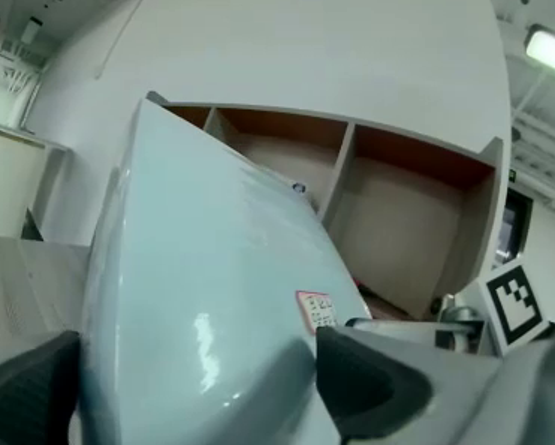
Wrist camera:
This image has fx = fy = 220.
> For this photo, is the spot at pixel (x=56, y=280) or the spot at pixel (x=96, y=83) closer to the camera?
The spot at pixel (x=56, y=280).
> For this photo, is the spot at pixel (x=59, y=48) or the spot at pixel (x=39, y=110) closer to the camera?
The spot at pixel (x=39, y=110).
> For this photo, is the spot at pixel (x=29, y=65) or the spot at pixel (x=397, y=173) closer to the camera?
The spot at pixel (x=397, y=173).
> In this picture, how far from the camera is the spot at pixel (x=332, y=237), in centimetres?
Approx. 49.3 centimetres.
> The spot at pixel (x=59, y=48) from the spot at pixel (x=96, y=83), distance, in centimetres?
Approx. 326.5 centimetres.
